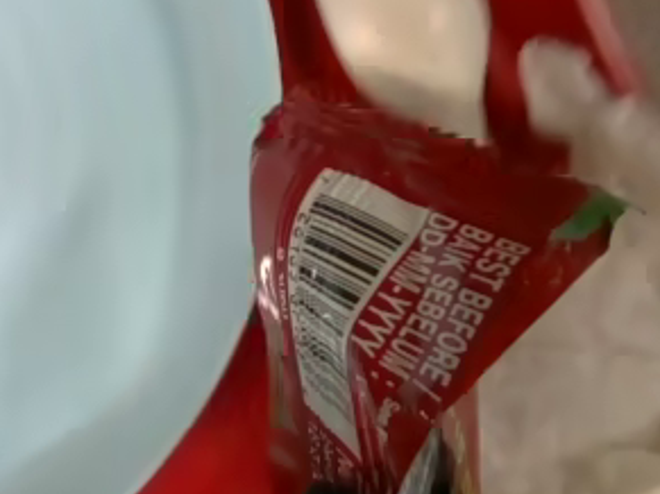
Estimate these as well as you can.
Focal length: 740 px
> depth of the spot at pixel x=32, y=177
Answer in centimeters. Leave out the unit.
13.9
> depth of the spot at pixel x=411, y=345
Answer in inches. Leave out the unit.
3.0
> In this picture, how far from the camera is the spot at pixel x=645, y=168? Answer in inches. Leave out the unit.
5.4
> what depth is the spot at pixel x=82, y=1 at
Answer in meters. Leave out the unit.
0.138
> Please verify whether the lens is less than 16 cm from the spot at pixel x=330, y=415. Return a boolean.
true
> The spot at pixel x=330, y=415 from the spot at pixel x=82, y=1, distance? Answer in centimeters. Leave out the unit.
9.7
